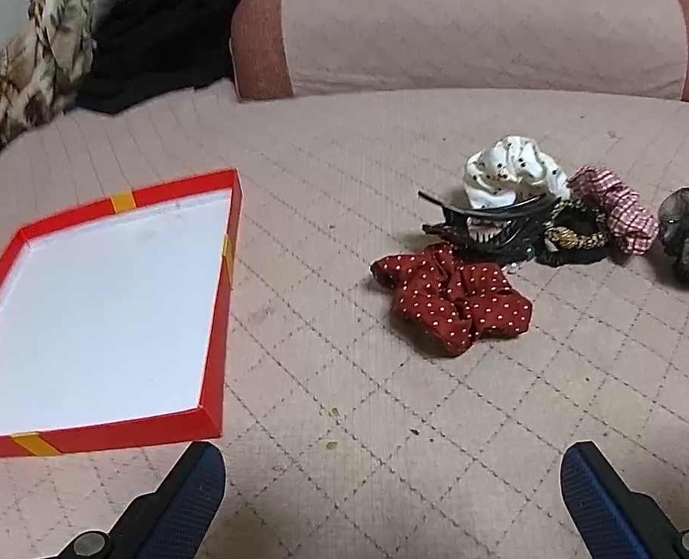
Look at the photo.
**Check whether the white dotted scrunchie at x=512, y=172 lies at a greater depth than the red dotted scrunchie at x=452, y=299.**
Yes.

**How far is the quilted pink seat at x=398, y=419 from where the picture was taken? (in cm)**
24.0 cm.

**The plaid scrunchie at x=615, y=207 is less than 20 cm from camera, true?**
No.

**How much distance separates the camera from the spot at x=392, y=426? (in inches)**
Estimated at 9.4 in.

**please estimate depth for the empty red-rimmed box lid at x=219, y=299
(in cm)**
Roughly 29.7 cm from the viewpoint.

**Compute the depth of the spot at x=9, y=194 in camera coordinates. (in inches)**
The spot at x=9, y=194 sits about 22.4 in away.

